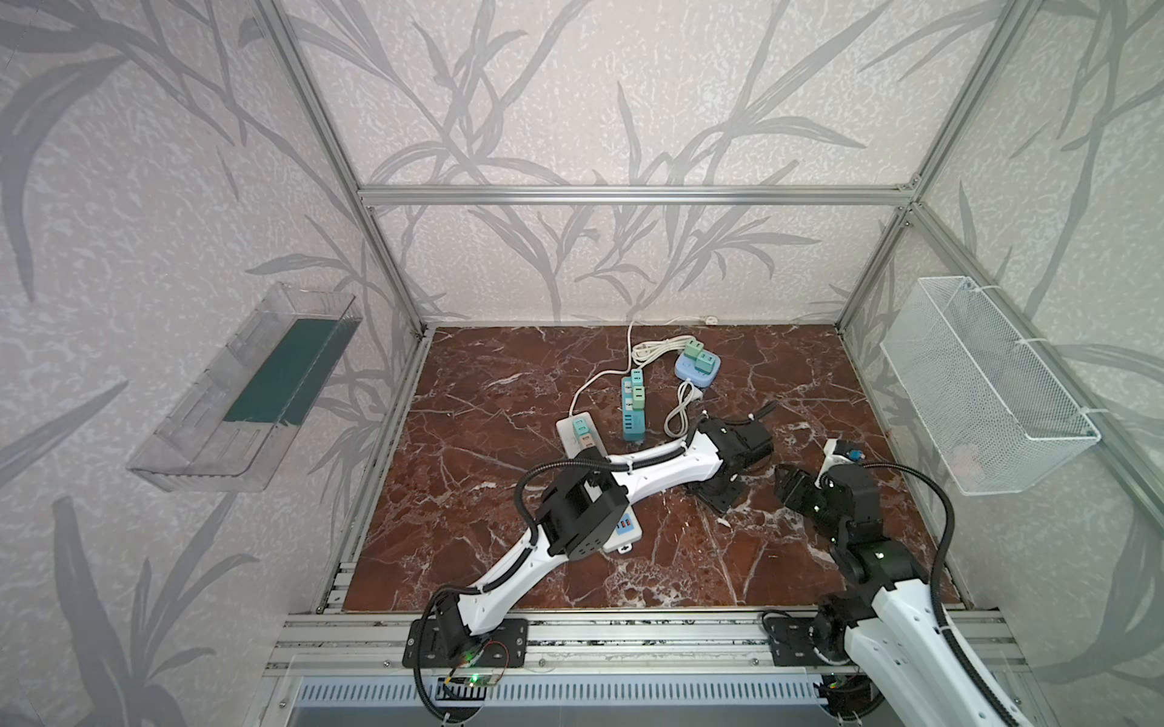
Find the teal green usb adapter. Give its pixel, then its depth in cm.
(704, 361), 107.5 cm
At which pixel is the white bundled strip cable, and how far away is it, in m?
(642, 351), 1.154 m
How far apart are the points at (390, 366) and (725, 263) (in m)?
0.908
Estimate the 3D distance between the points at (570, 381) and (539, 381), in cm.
7.8
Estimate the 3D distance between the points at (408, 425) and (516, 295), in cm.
43.4
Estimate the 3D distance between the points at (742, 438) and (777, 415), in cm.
36.8
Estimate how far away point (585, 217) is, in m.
1.039
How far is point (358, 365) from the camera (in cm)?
101.6
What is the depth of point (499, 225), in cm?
104.9
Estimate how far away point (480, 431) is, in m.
1.034
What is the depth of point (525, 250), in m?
1.105
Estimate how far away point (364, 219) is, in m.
0.987
